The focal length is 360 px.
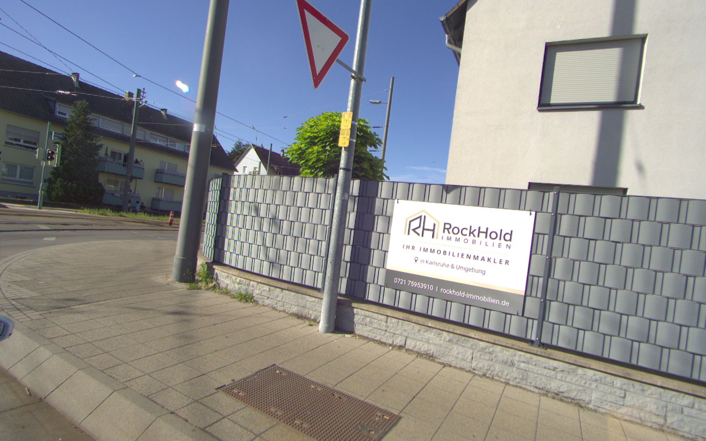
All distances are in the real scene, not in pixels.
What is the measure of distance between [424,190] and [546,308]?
5.56ft

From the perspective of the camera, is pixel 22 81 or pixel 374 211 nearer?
pixel 374 211

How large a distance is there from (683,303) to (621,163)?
206 inches

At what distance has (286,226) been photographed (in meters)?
5.05

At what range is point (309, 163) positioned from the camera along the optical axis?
6730mm

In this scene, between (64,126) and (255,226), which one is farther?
(64,126)

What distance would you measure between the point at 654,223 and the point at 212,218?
246 inches

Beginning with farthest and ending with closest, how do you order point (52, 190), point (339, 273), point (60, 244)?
point (52, 190)
point (60, 244)
point (339, 273)

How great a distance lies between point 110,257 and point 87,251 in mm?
1144

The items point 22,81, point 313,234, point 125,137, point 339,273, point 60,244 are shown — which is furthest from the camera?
point 125,137

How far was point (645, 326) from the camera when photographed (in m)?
3.08

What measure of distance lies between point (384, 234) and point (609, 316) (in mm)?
2298

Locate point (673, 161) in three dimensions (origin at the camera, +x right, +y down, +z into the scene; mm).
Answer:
(6004, -1238, 6827)

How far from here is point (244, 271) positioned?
5.69 metres

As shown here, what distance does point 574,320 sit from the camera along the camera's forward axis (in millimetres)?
3345

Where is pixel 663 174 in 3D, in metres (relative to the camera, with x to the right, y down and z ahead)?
(5.85, -1.03, 6.86)

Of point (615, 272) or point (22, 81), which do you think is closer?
point (615, 272)

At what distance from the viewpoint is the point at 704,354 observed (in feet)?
9.49

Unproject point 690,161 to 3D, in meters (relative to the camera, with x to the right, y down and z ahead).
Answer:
(6.20, -1.22, 6.70)

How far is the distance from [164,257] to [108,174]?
3203 centimetres

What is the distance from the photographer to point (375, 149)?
7.29 m

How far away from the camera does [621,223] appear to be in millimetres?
3217

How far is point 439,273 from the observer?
3982mm
